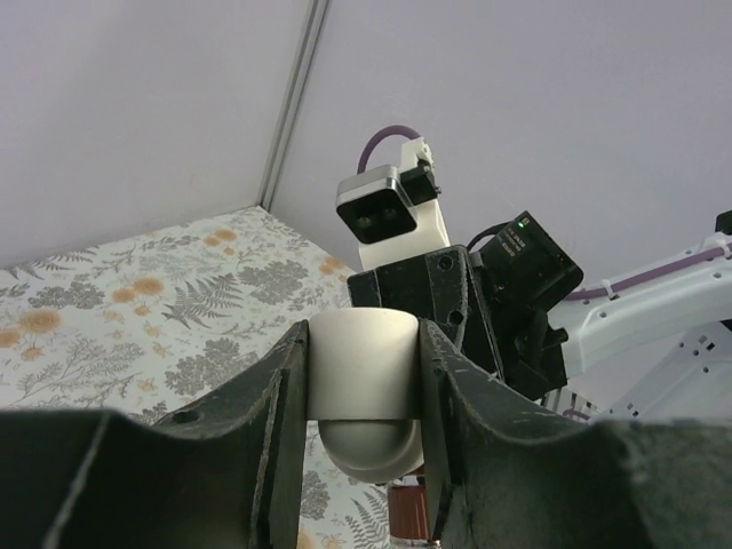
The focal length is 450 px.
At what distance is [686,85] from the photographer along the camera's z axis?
2.043ft

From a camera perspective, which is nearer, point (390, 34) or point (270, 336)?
point (270, 336)

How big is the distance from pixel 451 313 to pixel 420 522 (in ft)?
0.338

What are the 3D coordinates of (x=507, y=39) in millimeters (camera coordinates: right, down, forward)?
(215, -378, 711)

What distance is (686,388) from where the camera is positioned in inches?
17.19

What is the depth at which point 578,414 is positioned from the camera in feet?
2.622

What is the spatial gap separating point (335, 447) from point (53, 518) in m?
0.102

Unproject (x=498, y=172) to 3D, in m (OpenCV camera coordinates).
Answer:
(0.219, -0.181, 0.781)

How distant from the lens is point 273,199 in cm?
103.4

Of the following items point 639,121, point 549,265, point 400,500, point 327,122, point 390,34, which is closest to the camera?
point 400,500

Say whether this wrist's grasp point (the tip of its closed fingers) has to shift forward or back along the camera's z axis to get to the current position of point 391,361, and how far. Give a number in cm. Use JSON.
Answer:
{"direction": "back", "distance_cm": 2.2}

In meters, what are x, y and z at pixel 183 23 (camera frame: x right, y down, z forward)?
(-0.270, -0.360, 0.633)

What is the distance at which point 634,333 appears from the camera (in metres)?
0.368

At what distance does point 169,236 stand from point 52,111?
27.8cm

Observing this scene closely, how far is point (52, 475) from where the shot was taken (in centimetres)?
3.1

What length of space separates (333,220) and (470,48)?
42.8 cm

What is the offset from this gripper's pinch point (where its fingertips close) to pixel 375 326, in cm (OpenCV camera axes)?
(0.3, -0.5, -2.0)

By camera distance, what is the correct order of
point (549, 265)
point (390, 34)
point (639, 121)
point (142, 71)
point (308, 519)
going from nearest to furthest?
point (549, 265)
point (308, 519)
point (142, 71)
point (639, 121)
point (390, 34)

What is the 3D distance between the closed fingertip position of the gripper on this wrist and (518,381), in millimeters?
161

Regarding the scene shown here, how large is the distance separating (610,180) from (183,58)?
0.683 m

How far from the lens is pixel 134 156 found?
685mm

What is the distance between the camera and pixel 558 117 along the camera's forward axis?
71.1 cm

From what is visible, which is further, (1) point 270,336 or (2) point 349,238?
(2) point 349,238

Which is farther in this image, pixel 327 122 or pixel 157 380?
pixel 327 122

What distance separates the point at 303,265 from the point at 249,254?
0.340 feet

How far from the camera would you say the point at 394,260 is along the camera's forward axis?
0.286 m

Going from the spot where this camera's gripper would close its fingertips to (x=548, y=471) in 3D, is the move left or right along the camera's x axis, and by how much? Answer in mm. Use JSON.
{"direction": "right", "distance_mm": 20}
